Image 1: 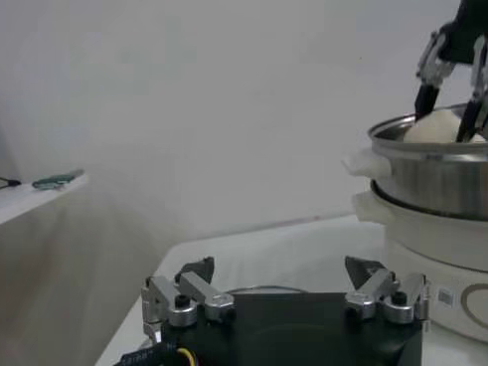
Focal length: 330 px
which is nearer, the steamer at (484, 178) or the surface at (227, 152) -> The steamer at (484, 178).
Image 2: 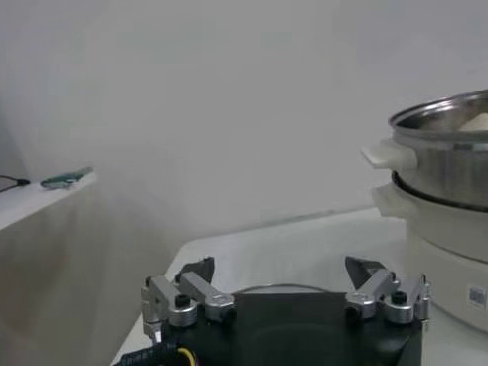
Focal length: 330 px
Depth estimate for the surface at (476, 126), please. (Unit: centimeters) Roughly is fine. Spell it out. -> Thirty-nine centimetres.
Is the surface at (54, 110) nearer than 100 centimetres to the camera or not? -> Yep.
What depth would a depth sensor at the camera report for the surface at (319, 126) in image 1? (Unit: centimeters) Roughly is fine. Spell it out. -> Sixty-seven centimetres.
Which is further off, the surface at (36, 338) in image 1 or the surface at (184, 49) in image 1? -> The surface at (36, 338) in image 1.
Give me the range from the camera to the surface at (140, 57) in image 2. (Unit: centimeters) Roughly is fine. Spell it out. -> Sixty-six centimetres.
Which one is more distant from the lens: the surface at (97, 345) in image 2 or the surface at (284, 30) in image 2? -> The surface at (97, 345) in image 2.
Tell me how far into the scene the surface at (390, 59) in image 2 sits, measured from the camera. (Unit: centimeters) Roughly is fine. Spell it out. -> Sixty centimetres.
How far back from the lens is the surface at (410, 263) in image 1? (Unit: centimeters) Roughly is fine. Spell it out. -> Thirty-six centimetres.
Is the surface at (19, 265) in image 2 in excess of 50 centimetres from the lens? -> Yep.
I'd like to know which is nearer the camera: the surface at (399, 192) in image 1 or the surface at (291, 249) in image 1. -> The surface at (399, 192) in image 1.
